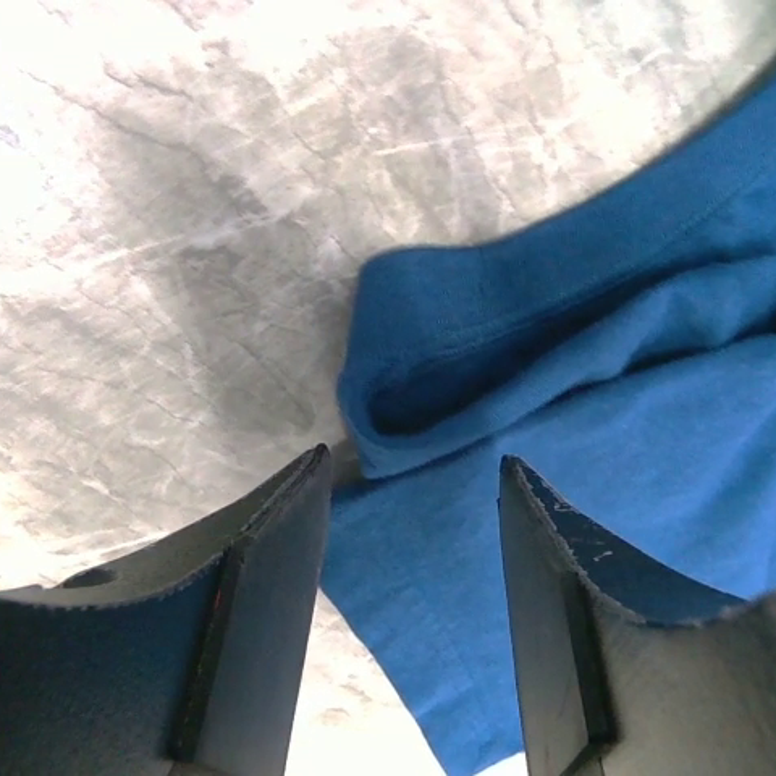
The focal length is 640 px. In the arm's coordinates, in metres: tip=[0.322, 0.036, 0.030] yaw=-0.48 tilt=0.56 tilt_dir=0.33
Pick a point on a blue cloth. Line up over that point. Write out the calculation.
Blue cloth: pixel (716, 348)
Where the gripper would land: (402, 449)
Offset right in the picture ≈ 0.095 m
Offset up in the picture ≈ 0.012 m
Picture right, in the arm's axes = (cos(yaw), sin(yaw)) = (cos(-0.48), sin(-0.48)) = (0.887, -0.462)
Picture up, in the arm's axes = (-sin(yaw), cos(yaw)) = (0.462, 0.887)
Move = offset right * picture right + offset up * picture up = 0.095 * (0.887, -0.462) + 0.012 * (0.462, 0.887) = (0.090, -0.033) m
Goal = tip + move = (0.322, 0.036) + (0.090, -0.033) = (0.412, 0.003) m
Distance to move = sqrt(0.090^2 + (-0.033)^2) = 0.096 m
Lined up already (within 0.02 m)? 0.096 >= 0.02, so no
